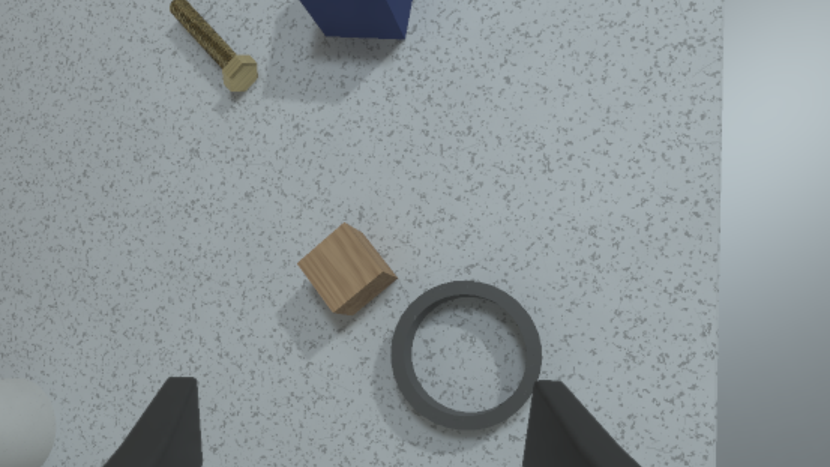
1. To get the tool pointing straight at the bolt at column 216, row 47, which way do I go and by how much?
left 9.2 centimetres / up 8.9 centimetres
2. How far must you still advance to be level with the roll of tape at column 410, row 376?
24.7 centimetres
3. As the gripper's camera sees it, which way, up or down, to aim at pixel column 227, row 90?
up
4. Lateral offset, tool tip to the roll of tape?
right 4.3 centimetres
